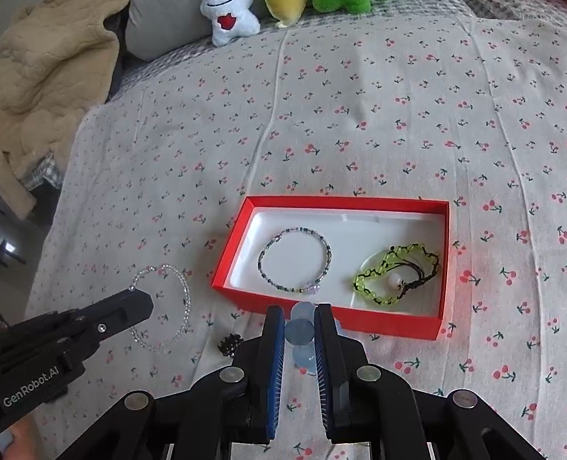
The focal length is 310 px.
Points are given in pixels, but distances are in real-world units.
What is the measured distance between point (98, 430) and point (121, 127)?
64.7cm

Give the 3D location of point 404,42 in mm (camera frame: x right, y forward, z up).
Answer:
(166, 362, 266)

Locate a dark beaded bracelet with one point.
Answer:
(295, 259)

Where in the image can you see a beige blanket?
[45, 75]

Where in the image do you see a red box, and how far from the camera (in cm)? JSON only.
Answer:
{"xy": [383, 322], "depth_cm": 20.1}

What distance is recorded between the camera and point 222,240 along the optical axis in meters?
0.334

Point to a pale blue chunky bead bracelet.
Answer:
[302, 334]

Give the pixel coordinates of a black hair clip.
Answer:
[230,343]

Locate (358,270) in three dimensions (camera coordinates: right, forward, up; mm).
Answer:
(57, 233, -31)

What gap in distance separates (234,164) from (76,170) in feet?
1.649

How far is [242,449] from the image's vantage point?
21.4 cm

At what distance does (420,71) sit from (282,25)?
35.0cm

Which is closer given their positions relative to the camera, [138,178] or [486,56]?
[486,56]

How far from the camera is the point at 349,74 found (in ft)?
1.237

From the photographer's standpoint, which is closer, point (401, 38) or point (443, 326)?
point (443, 326)

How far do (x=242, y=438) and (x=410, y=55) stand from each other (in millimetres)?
448

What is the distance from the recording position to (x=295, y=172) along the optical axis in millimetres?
346

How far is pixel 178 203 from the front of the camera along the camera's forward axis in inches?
15.57

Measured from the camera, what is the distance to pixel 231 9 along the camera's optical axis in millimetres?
536

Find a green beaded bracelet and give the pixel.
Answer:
[396, 274]

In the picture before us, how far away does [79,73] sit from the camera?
700 millimetres

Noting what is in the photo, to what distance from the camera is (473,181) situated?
0.851 feet

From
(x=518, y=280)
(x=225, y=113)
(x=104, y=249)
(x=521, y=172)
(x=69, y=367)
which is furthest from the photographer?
(x=225, y=113)
